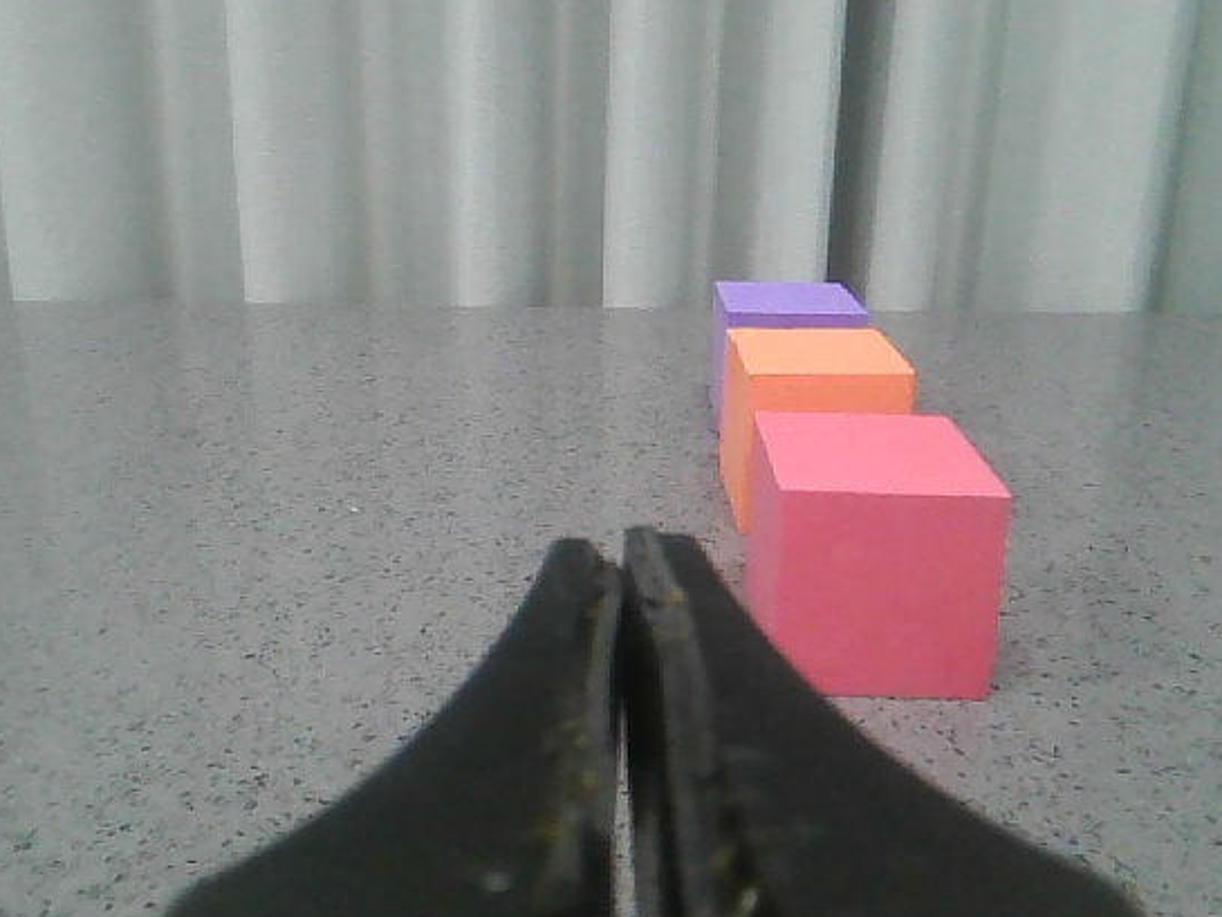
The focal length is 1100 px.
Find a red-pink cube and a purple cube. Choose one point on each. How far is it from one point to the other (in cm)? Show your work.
Red-pink cube: at (877, 510), depth ≈ 28.6 cm
Purple cube: at (779, 306), depth ≈ 48.4 cm
Offset across the image ≈ 6.3 cm
Depth offset = 48.4 - 28.6 = 19.8 cm
Total distance = √(offset across the image² + depth offset²) = √(6.3² + 19.8²) = 20.8 cm
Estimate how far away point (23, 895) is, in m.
0.229
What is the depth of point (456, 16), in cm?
67.4
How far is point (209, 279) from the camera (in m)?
0.742
